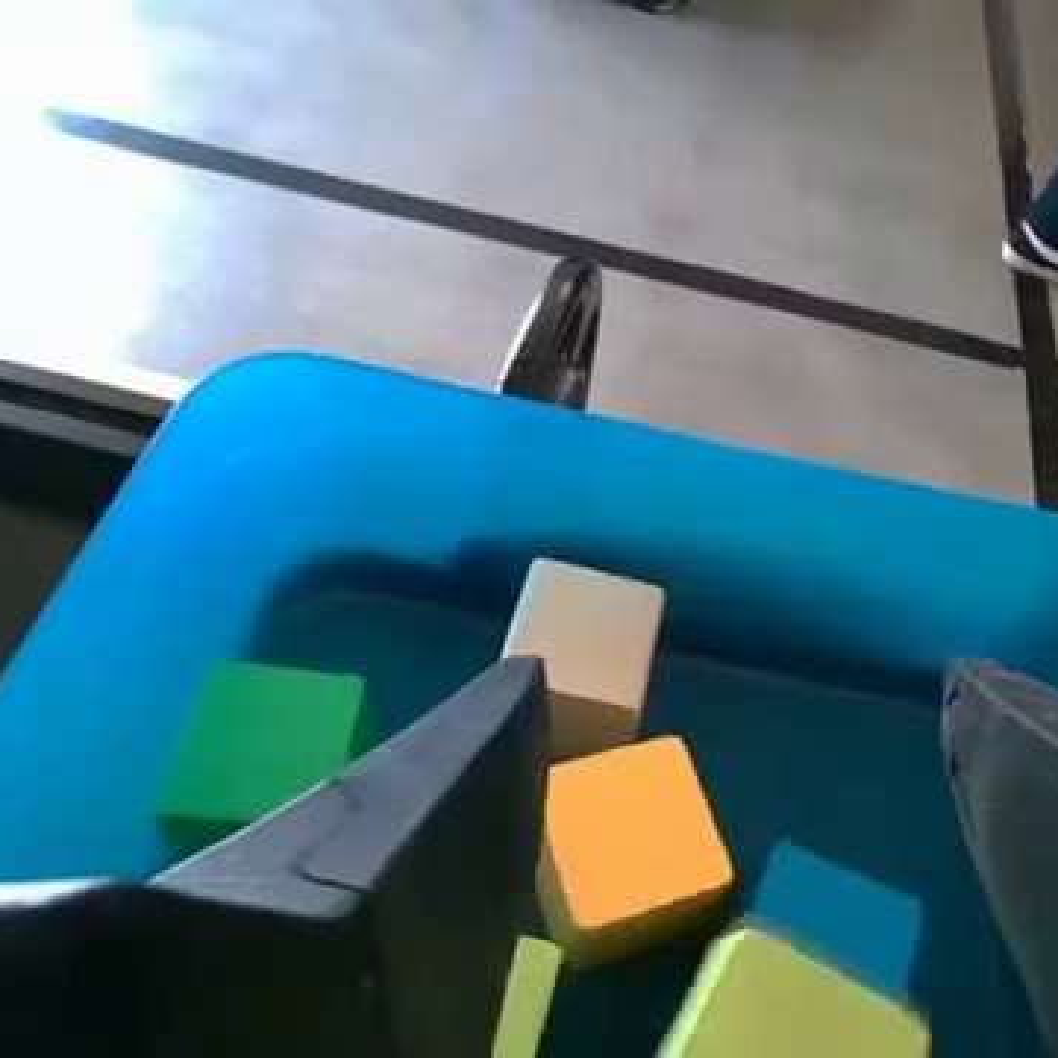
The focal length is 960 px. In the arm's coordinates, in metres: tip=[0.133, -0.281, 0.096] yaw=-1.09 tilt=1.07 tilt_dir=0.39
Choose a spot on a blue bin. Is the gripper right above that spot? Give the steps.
Blue bin: pixel (298, 439)
Spot straight below the gripper: (652, 923)
Gap right in the picture ≈ -0.078 m
Gap up in the picture ≈ 0.080 m
Picture right, in the arm's axes = (cos(yaw), sin(yaw)) = (cos(-1.09), sin(-1.09)) = (0.462, -0.887)
Picture up, in the arm's axes = (-sin(yaw), cos(yaw)) = (0.887, 0.462)
Move = gap right × picture right + gap up × picture up = -0.078 × (0.462, -0.887) + 0.080 × (0.887, 0.462) = (0.035, 0.106) m
Goal = tip + move = (0.133, -0.281) + (0.035, 0.106) = (0.168, -0.175) m
Length of the move = √(0.035² + 0.106²) = 0.112 m
Lined up (within 0.02 m)? 0.112 ≥ 0.02, so no
